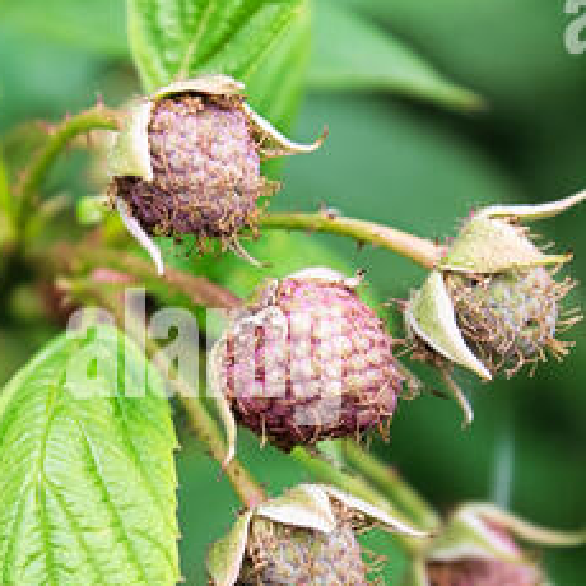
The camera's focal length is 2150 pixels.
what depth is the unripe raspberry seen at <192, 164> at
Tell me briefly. 174 millimetres from the camera.
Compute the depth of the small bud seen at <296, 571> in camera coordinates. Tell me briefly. 177 millimetres.
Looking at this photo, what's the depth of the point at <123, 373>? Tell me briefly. Estimated at 185 millimetres.
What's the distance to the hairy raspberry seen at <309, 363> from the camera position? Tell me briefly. About 172 millimetres.
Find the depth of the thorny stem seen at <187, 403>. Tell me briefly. Its depth is about 187 millimetres.
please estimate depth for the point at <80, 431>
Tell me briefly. 181 millimetres.
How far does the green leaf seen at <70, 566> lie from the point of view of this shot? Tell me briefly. Looks like 177 millimetres.
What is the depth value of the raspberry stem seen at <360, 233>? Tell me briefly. That's 188 millimetres.
